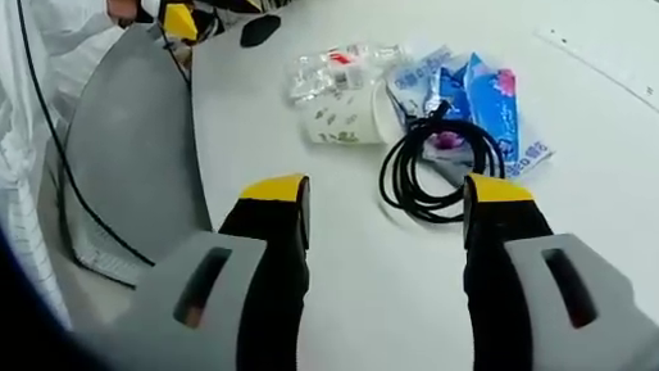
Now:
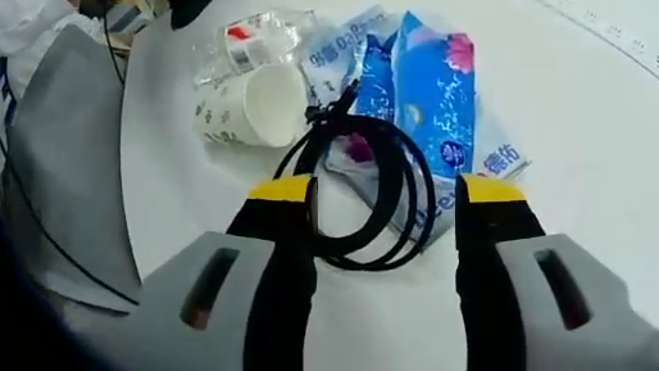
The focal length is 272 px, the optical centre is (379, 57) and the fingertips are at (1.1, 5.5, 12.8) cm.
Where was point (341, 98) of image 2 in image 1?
[438, 108]
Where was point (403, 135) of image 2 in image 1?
[482, 130]
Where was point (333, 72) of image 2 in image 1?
[415, 93]
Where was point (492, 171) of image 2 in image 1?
[531, 158]
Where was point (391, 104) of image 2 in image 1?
[466, 115]
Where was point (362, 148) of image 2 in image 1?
[450, 142]
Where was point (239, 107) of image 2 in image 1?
[366, 112]
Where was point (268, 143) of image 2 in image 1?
[382, 140]
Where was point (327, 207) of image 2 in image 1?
[421, 184]
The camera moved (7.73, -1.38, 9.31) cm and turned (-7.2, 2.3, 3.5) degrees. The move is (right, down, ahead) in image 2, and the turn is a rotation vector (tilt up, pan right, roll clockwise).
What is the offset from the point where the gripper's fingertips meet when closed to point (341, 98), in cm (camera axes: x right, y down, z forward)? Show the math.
Same point in image 1: (438, 108)
Lens distortion: small
With the camera's turn undone = (438, 108) rotated by (7.2, -2.3, -3.5) degrees = (428, 70)
Parallax in x = 428 − 341 = 87 px
Pixels from centre = 428 − 379 = 49 px
Depth = (focal length × move right − pixels from centre × move ahead) / parallax = (272 × 7.73 − 49 × 9.31) / 87 = (2102.56 − 456.19) / 87 = 1646.37 / 87 = 18.9 cm
Right of the camera = (x − centre x) × depth / focal length = (341 − 379) × 18.9 / 272 = -2.6 cm
Down from the camera = (y − centre y) × depth / focal length = (98 − 57) × 18.9 / 272 = 2.8 cm
Offset = (right, down, depth) − fingertips = (-2.6, 2.8, 18.9) − (1.1, 5.5, 12.8) = (-3.7, -2.7, 6.1) cm
Between the fingers? no
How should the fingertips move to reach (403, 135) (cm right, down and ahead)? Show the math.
Same point in image 1: (482, 130)
Lens distortion: too large to triangulate
Estimated depth ≈ 15.7 cm
Right of the camera ≈ 1.4 cm
Down from the camera ≈ 4.7 cm
Offset = (right, down, depth) − fingertips = (1.4, 4.7, 15.7) − (1.1, 5.5, 12.8) = (0.3, -0.8, 2.9) cm
Between the fingers? no
